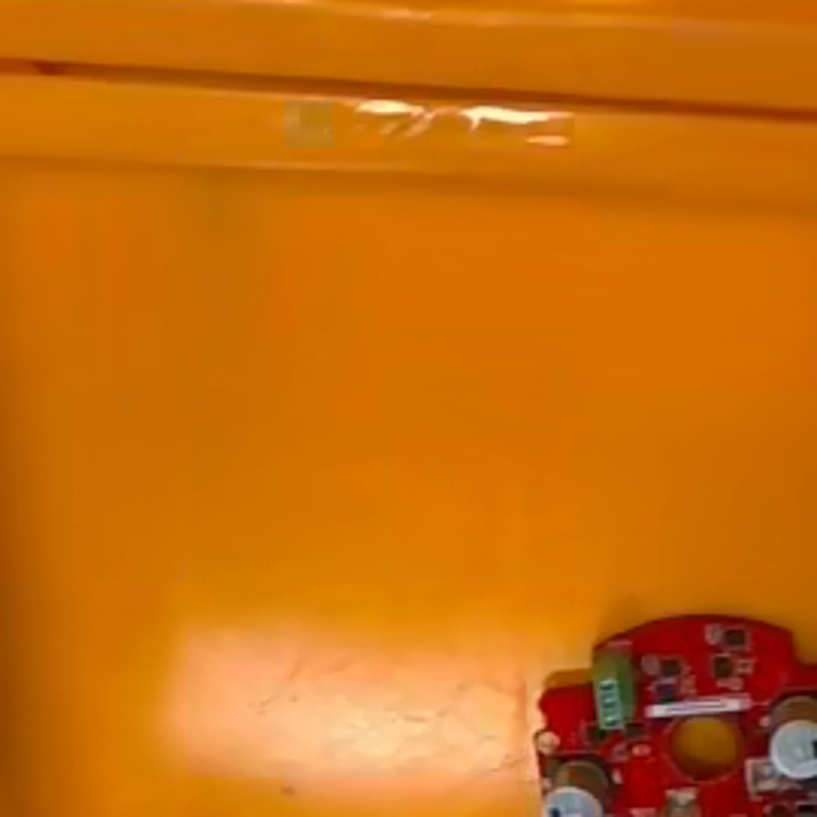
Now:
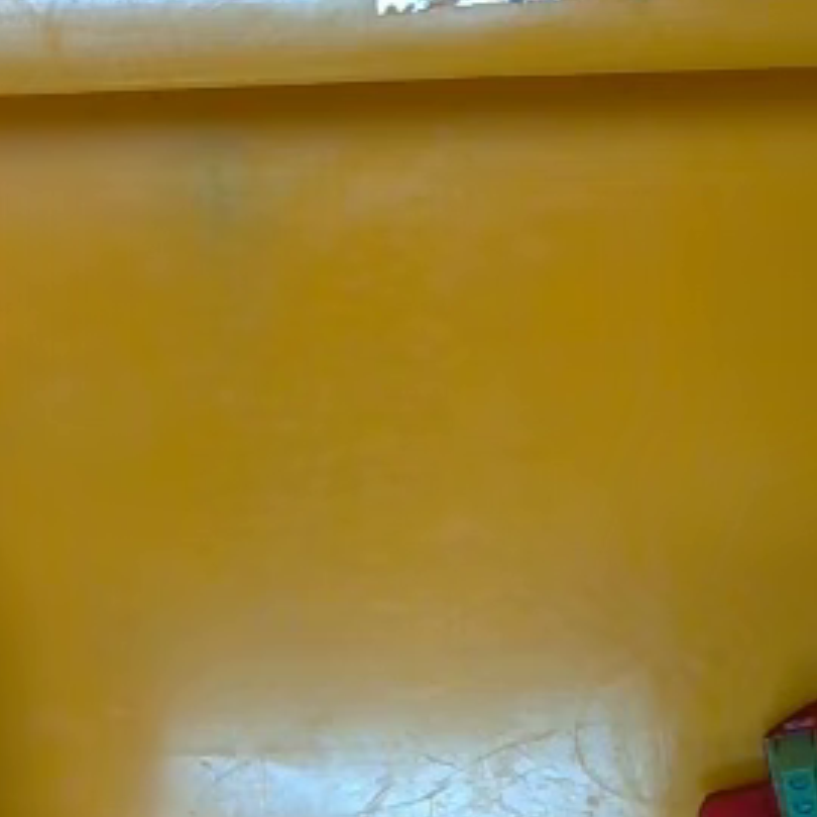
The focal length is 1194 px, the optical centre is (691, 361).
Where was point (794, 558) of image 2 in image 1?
[621, 517]
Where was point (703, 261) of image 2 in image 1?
[564, 291]
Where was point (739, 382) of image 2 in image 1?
[586, 382]
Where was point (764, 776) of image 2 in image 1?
[587, 680]
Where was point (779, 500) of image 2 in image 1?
[611, 473]
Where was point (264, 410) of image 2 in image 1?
[238, 366]
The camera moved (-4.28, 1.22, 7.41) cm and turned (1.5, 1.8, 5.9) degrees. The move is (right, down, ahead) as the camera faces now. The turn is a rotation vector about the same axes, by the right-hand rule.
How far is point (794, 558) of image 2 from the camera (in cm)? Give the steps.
Match in image 1: (621, 517)
Lens distortion: small
Without the rotation = (621, 517) rotated by (-1.5, -1.8, -5.9) degrees = (601, 558)
Parallax in x = 601 − 794 = -193 px
Pixels from centre = 601 − 691 = -90 px
Depth = (focal length × move right − pixels from centre × move ahead) ÷ parallax = (1194 × (-4.28) − (-90) × 7.41) ÷ (-193) = (-5110.32 − (-666.9)) ÷ (-193) = -4443.42 ÷ (-193) = 23.0 cm
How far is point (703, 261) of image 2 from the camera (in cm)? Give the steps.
Match in image 1: (564, 291)
Lens distortion: small
Without the rotation = (564, 291) rotated by (-1.5, -1.8, -5.9) degrees = (521, 337)
Parallax in x = 521 − 703 = -182 px
Pixels from centre = 521 − 691 = -170 px
Depth = (focal length × move right − pixels from centre × move ahead) ÷ parallax = (1194 × (-4.28) − (-170) × 7.41) ÷ (-182) = (-5110.32 − (-1259.7)) ÷ (-182) = -3850.62 ÷ (-182) = 21.2 cm
